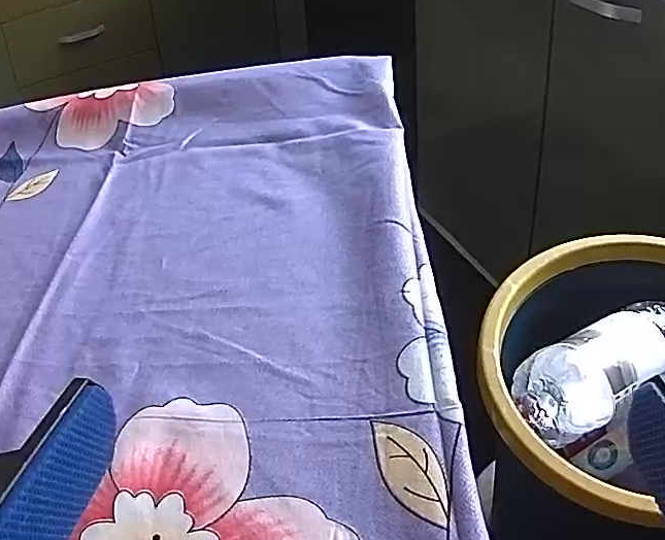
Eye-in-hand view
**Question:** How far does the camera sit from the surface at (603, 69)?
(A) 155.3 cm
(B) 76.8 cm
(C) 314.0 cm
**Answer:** (B) 76.8 cm

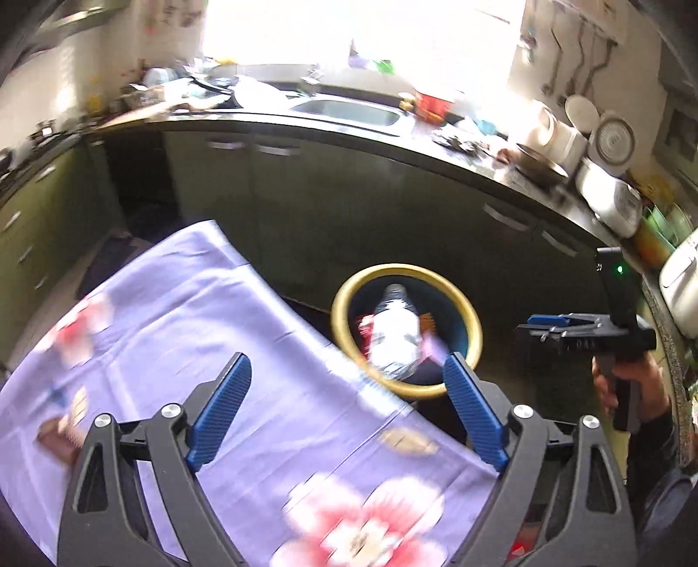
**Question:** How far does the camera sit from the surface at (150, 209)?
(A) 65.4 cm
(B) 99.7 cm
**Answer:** (B) 99.7 cm

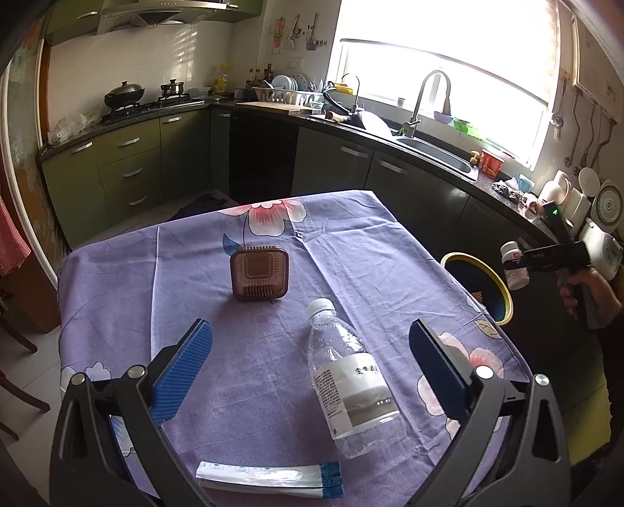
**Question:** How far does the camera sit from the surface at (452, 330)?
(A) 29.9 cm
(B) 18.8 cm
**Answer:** (A) 29.9 cm

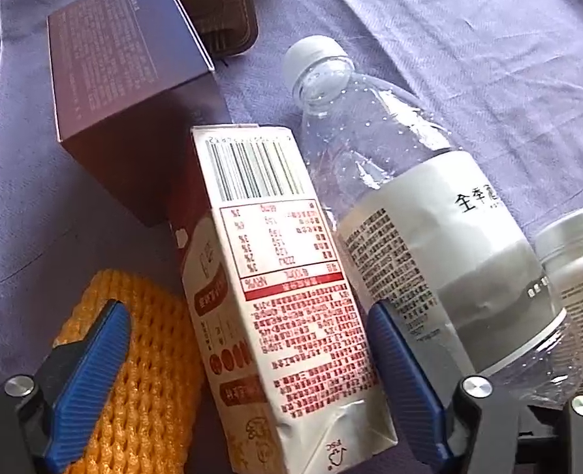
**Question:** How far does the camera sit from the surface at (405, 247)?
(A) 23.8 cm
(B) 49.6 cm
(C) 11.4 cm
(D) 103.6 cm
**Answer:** (C) 11.4 cm

